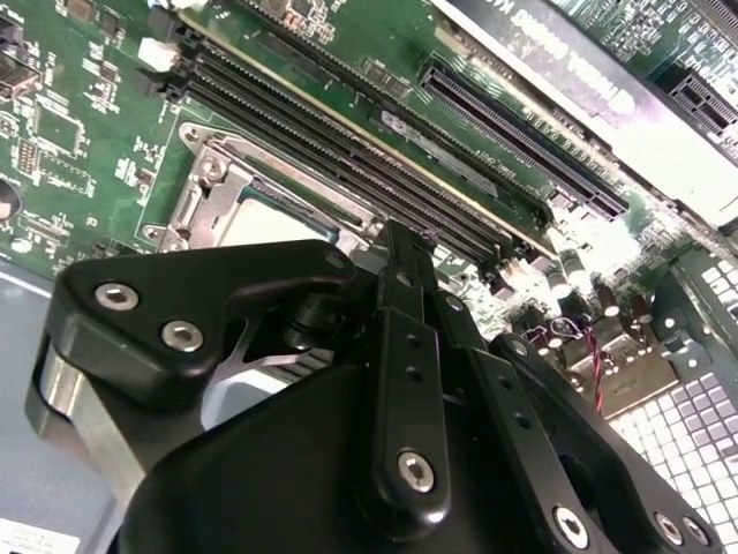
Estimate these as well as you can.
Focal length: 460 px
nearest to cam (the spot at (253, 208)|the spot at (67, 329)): The spot at (67, 329).
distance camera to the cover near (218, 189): 17.6 centimetres.
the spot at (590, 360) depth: 20.9 centimetres.
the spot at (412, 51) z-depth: 14.5 centimetres.
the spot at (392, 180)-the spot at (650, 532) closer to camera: The spot at (650, 532).
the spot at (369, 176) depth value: 17.4 centimetres.
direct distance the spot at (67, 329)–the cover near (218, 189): 11.8 centimetres.
